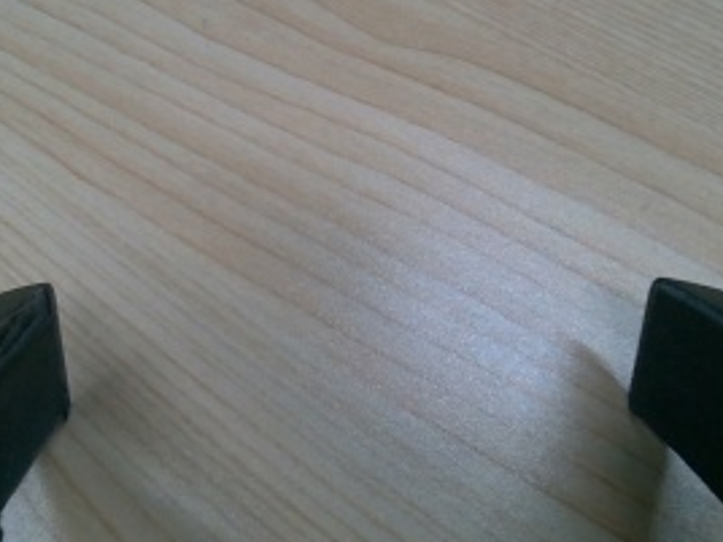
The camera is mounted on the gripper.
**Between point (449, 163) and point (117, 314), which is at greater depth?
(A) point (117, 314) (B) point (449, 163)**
(B) point (449, 163)

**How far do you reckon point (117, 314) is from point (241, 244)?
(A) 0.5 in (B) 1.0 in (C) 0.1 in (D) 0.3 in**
(B) 1.0 in

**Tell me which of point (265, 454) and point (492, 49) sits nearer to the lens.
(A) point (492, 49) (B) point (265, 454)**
(B) point (265, 454)

